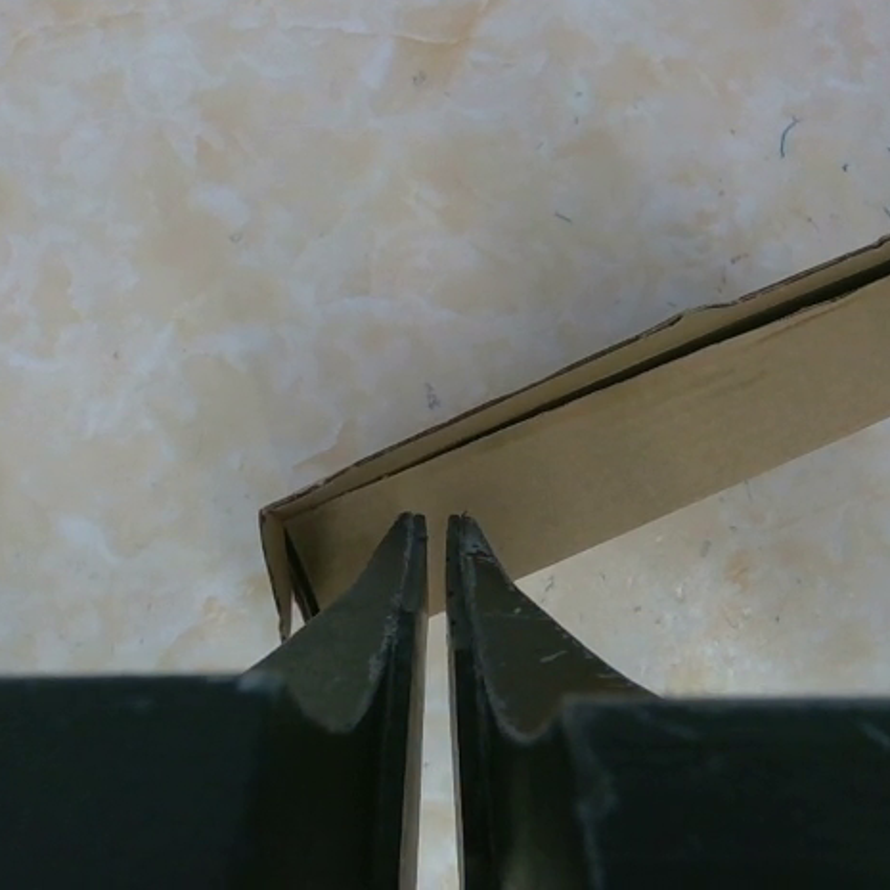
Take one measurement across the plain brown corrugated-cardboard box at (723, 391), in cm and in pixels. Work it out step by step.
Real size ≈ 3.8 cm
Edge pixels: (688, 310), (759, 473)
Size in the image = √((759 − 688)² + (473 − 310)²) = 178 px
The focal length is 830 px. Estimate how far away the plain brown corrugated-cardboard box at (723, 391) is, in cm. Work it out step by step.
Distance = focal length × real size ÷ size in the image = 830 × 3.8 ÷ 178 = 17.7 cm
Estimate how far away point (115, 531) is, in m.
0.295
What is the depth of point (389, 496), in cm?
16.8
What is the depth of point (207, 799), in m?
0.031
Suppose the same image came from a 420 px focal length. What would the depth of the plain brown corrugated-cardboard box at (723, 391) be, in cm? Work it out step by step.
Distance = focal length × real size ÷ size in the image = 420 × 3.8 ÷ 178 = 9.0 cm
